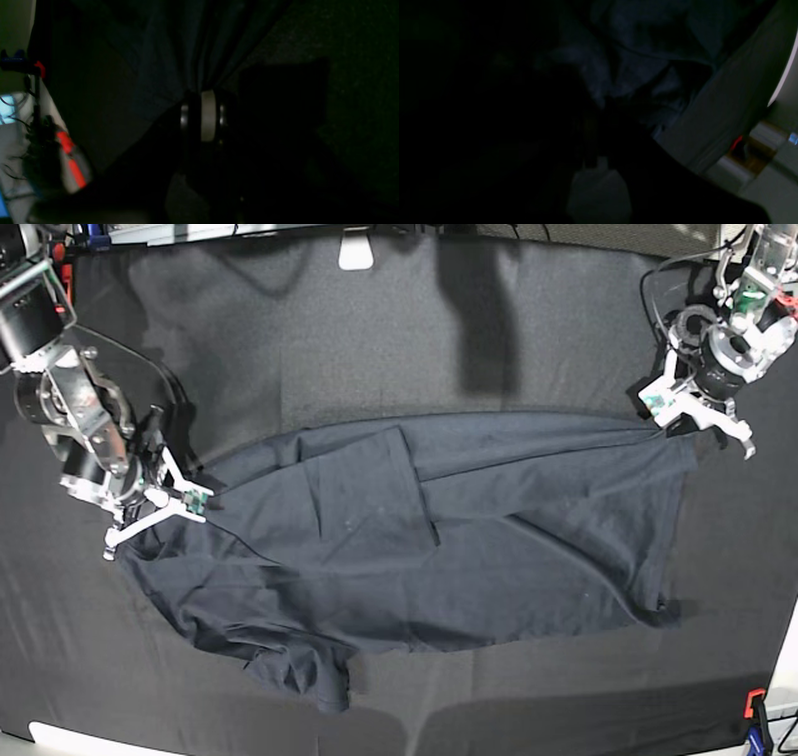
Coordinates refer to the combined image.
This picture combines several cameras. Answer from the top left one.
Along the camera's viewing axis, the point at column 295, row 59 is 0.109m out.
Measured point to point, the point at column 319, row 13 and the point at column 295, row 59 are 0.027m apart.
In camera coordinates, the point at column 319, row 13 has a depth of 0.098m.
